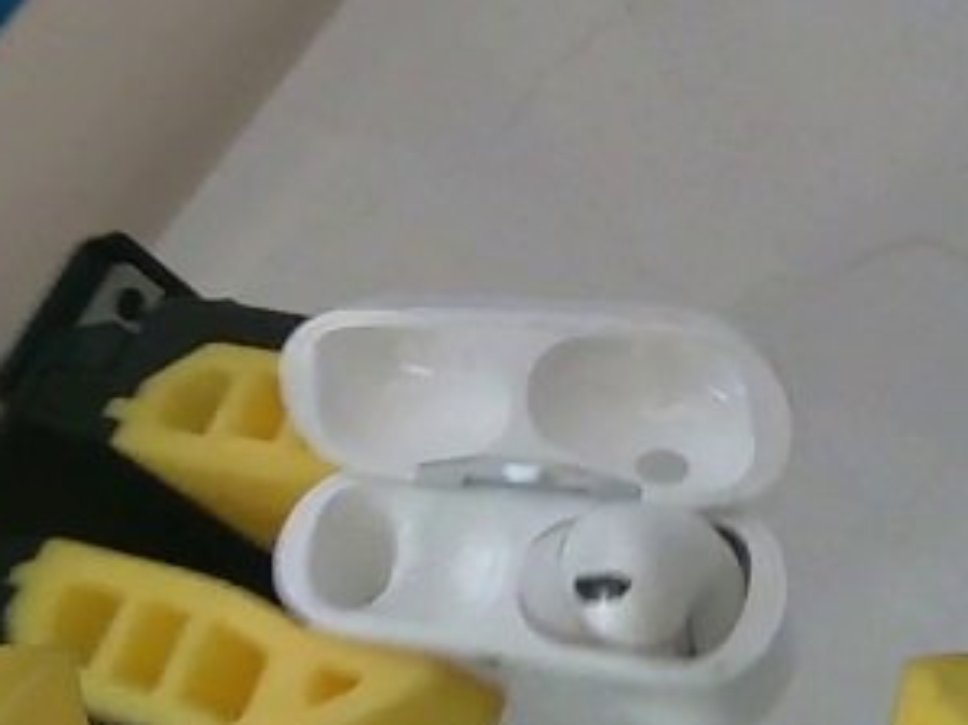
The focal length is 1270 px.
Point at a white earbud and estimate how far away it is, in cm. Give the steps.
Pixel: (645, 577)
Edges: (531, 566), (747, 590)
Size in the image = √((747 − 531)² + (590 − 566)²) = 217 px
Physical size ≈ 2.4 cm
Depth = focal length × physical size / size in the image = 1270 × 2.4 / 217 = 14.0 cm
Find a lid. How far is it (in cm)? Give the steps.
Pixel: (564, 399)
Edges: (284, 373), (787, 417)
Size in the image = √((787 − 284)² + (417 − 373)²) = 505 px
Physical size ≈ 5.8 cm
Depth = focal length × physical size / size in the image = 1270 × 5.8 / 505 = 14.6 cm
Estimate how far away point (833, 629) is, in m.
0.44
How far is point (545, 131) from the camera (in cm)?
63.0
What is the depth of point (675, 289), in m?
0.54
